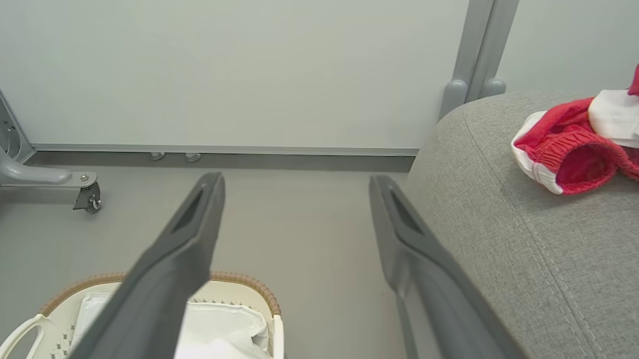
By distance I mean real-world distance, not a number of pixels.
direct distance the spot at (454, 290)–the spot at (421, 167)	397 mm
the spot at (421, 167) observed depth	460 mm
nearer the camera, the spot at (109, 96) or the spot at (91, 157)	the spot at (109, 96)
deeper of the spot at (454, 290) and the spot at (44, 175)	the spot at (44, 175)
